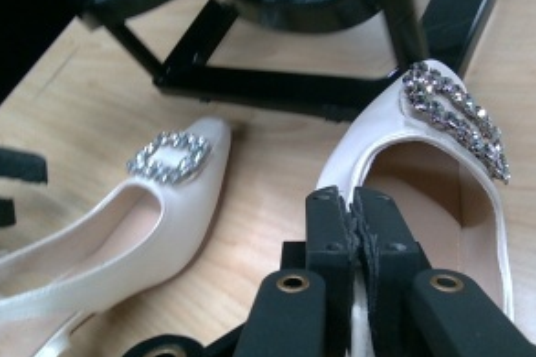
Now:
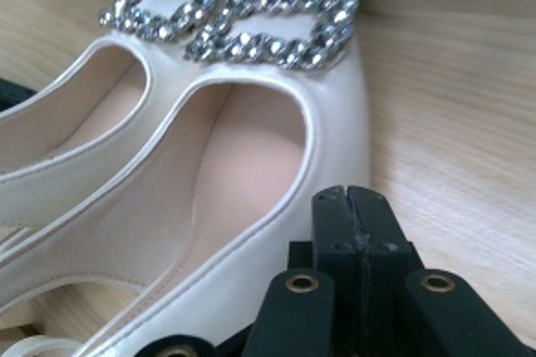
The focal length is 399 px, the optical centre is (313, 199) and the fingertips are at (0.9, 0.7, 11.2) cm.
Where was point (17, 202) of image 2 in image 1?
[82, 294]
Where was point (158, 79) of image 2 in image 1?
[169, 208]
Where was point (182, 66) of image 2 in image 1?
[185, 199]
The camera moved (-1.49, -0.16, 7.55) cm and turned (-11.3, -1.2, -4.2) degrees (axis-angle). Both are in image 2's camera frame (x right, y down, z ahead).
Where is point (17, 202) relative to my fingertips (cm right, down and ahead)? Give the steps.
Match in image 1: (82, 294)
Lens distortion: small
Corrected for the turn = (82, 294) rotated by (11.3, 1.2, 4.2) degrees = (95, 197)
Disparity in x = 95 - 17 = 78 px
Pixels from centre = 95 - 313 = -218 px
Depth = (focal length · move right - pixels from centre · move ahead) / disparity = (399 · (-1.49) - (-218) · 7.55) / 78 = (-594.51 - (-1645.9)) / 78 = 1051.39 / 78 = 13.5 cm
Right of the camera = (x - centre x) · depth / focal length = (17 - 313) · 13.5 / 399 = -10.0 cm
Down from the camera = (y - centre y) · depth / focal length = (202 - 199) · 13.5 / 399 = 0.1 cm
Offset = (right, down, depth) - fingertips = (-10.0, 0.1, 13.5) - (0.9, 0.7, 11.2) = (-10.9, -0.6, 2.3) cm
Between the fingers? no
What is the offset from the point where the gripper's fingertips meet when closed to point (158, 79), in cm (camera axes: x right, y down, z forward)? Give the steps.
Match in image 1: (169, 208)
Lens distortion: small
Corrected for the turn = (169, 208) rotated by (11.3, 1.2, 4.2) degrees = (179, 118)
Disparity in y = 118 - 79 = 39 px
Pixels from centre = 118 - 199 = -81 px
Depth = (focal length · move down - pixels from centre · move ahead) / disparity = (399 · (-0.16) - (-81) · 7.55) / 39 = (-63.84 - (-611.55)) / 39 = 547.71 / 39 = 14.0 cm
Right of the camera = (x - centre x) · depth / focal length = (158 - 313) · 14.0 / 399 = -5.4 cm
Down from the camera = (y - centre y) · depth / focal length = (79 - 199) · 14.0 / 399 = -4.2 cm
Offset = (right, down, depth) - fingertips = (-5.4, -4.2, 14.0) - (0.9, 0.7, 11.2) = (-6.3, -4.9, 2.8) cm
Between the fingers? no
